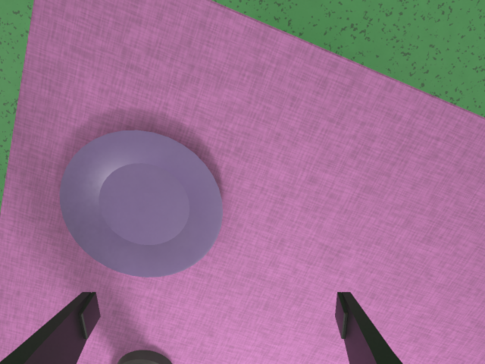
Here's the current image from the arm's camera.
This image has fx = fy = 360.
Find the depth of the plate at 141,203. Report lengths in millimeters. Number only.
449
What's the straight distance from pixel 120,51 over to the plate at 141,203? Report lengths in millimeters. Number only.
175
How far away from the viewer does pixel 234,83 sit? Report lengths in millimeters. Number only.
399
